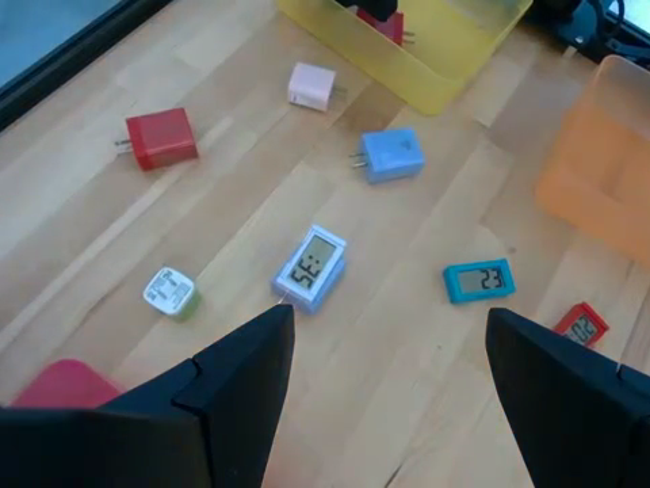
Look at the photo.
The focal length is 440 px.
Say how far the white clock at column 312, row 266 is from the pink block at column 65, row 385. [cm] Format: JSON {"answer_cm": 19.7}
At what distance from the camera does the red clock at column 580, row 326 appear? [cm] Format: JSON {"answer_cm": 40.7}
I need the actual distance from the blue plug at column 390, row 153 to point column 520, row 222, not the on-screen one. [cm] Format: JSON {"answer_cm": 15.9}
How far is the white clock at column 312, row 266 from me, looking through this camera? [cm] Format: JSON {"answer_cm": 37.5}
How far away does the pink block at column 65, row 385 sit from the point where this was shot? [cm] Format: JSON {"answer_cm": 30.7}
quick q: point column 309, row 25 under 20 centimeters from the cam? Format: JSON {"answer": false}
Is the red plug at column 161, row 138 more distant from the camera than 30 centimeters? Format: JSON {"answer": true}
